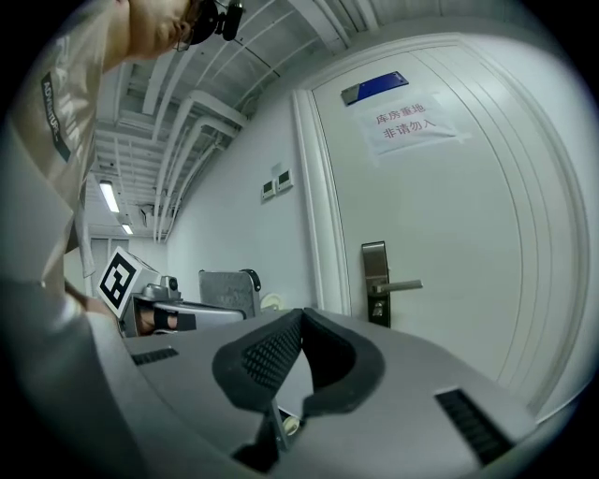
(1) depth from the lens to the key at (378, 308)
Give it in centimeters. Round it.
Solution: 37 centimeters
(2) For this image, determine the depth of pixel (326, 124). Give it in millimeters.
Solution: 518 millimeters
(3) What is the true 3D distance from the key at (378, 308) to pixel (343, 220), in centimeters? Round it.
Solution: 31 centimeters
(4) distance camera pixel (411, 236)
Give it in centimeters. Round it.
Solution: 34 centimeters
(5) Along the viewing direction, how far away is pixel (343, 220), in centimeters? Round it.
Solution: 47 centimeters
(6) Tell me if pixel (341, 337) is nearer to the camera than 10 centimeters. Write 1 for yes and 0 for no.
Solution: 1
